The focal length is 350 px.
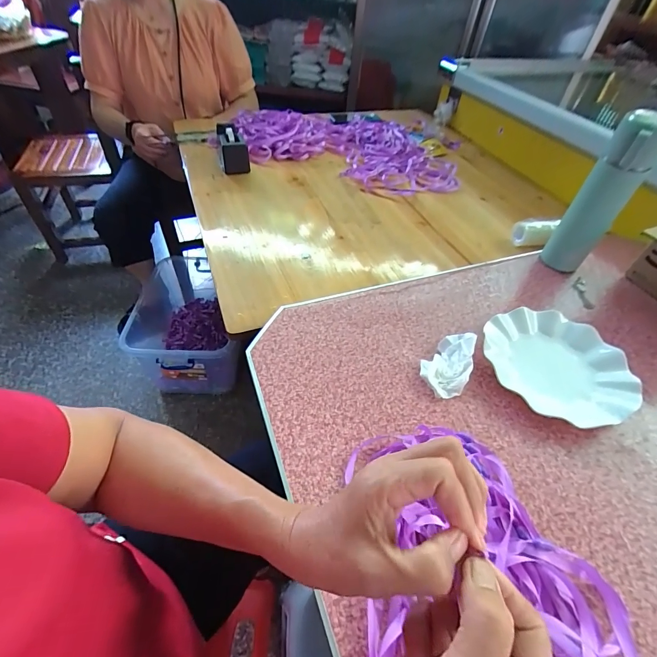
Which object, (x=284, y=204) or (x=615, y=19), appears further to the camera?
(x=615, y=19)

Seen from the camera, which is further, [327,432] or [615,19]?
[615,19]

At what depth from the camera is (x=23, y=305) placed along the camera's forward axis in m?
1.417

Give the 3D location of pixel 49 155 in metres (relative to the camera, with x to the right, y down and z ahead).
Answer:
(-1.223, -0.761, 1.547)

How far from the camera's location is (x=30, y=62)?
1738 mm

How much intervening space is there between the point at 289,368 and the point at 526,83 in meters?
1.226

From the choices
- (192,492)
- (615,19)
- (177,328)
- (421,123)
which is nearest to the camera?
(192,492)

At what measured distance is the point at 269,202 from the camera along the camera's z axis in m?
0.817

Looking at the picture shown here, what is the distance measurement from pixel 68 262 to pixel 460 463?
6.383 feet

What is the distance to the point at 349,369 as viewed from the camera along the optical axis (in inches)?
18.14

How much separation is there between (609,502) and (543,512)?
75 millimetres

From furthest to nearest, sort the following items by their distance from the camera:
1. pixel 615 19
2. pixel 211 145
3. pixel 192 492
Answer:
pixel 615 19
pixel 211 145
pixel 192 492

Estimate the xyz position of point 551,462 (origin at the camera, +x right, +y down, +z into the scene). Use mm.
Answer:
(249, 149, 392)

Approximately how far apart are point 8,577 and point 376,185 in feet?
2.816

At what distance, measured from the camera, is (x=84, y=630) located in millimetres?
203

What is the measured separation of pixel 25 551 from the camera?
0.180 metres

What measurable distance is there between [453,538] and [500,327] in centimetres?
36.5

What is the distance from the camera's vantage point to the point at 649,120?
0.447 meters

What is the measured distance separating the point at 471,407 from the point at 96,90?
52.63 inches

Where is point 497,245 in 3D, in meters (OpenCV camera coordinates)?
(0.350, -0.172, 0.730)

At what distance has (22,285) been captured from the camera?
152.4 centimetres

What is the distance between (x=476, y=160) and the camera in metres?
1.000
